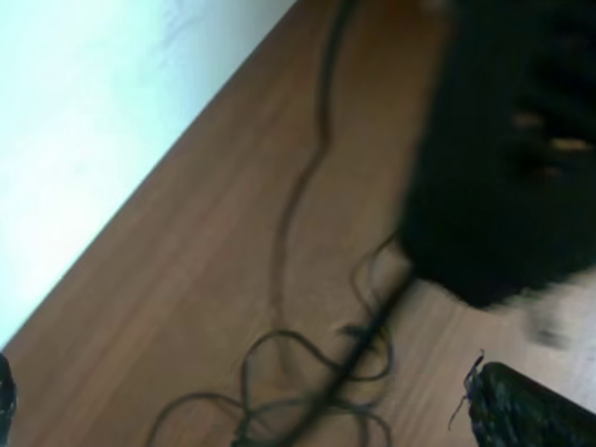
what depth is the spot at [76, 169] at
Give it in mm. About 522 millimetres.
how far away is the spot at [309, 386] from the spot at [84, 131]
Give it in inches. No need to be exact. About 14 inches.
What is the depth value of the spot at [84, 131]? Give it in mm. About 513 millimetres.
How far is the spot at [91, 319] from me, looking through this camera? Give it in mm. About 530 millimetres.
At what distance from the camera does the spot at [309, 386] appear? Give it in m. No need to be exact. About 0.47 metres.
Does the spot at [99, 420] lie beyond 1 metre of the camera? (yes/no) No.
